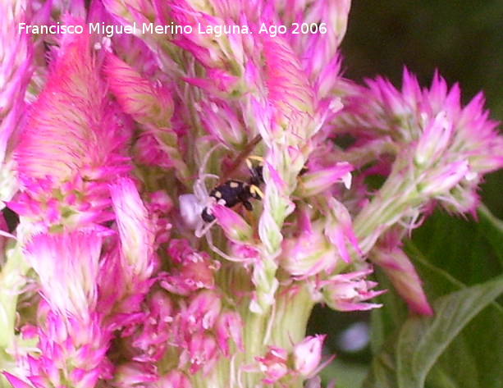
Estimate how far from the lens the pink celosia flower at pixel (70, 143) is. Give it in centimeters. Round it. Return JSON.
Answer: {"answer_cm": 16}
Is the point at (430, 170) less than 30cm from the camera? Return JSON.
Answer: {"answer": true}
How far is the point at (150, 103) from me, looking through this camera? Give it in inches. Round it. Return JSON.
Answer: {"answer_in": 7}
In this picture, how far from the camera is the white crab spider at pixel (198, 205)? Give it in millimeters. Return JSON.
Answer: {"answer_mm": 183}
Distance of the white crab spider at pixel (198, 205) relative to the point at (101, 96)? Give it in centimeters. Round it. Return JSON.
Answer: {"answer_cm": 3}
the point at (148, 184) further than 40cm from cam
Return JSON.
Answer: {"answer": false}
